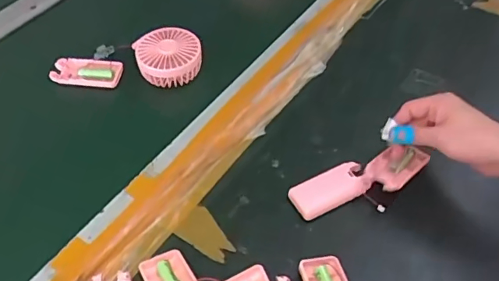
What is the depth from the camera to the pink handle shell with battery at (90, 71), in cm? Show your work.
Opposite edges: (49, 71), (121, 77)
Real size across the line of sight ≈ 10.1 cm
Apparent size = √((121 - 49)² + (77 - 71)²) = 72 px
Focal length ≈ 490 px
Distance from the camera = focal length · real size / apparent size = 490 · 10.1 / 72 = 68.7 cm
